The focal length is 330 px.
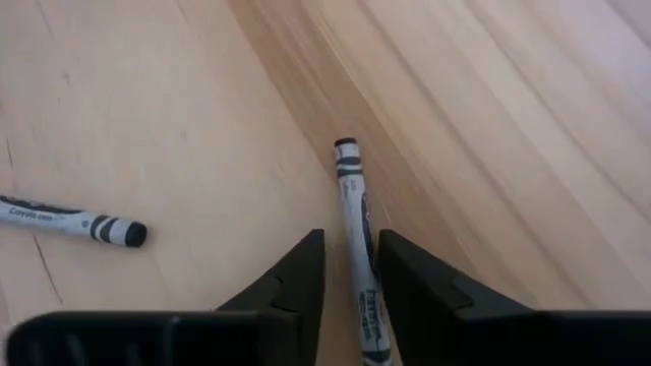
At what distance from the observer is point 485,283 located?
0.10m

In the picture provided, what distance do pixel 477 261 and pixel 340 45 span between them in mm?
89

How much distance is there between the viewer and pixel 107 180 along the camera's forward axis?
107 millimetres

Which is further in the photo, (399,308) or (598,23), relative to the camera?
(598,23)

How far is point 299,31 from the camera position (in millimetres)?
124

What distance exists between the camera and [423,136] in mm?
115

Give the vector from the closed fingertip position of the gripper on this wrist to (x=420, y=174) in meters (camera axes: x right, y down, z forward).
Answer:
(0.022, -0.022, 0.002)

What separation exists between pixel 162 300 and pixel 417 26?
13.0 cm

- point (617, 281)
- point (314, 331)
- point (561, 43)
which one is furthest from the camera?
point (561, 43)

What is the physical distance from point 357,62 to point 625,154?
100mm

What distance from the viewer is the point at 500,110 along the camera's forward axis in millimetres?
118

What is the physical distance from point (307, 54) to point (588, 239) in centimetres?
11.5

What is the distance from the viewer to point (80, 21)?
12.2 centimetres

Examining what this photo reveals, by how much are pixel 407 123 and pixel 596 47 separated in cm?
8.3

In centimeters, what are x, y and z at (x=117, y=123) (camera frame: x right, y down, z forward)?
(-7.1, -2.1, 11.2)

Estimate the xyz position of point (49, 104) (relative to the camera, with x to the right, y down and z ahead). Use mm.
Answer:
(-95, -28, 113)

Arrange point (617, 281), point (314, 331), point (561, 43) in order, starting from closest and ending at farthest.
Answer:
point (314, 331)
point (617, 281)
point (561, 43)

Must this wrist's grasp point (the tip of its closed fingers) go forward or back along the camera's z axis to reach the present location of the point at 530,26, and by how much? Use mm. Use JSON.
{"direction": "forward", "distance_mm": 19}

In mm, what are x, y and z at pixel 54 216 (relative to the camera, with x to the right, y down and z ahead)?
(-81, 9, 98)

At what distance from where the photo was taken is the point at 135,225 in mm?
100

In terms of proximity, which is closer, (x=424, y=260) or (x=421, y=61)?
(x=424, y=260)

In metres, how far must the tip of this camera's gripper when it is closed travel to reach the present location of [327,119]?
0.04

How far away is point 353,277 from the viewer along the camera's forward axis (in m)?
0.10

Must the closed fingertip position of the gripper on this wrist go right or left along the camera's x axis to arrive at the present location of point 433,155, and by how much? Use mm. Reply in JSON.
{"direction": "right", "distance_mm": 27}

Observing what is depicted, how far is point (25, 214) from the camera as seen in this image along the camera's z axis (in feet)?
0.32

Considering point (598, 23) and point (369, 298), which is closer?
point (369, 298)

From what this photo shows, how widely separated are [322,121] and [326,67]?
0.02 meters
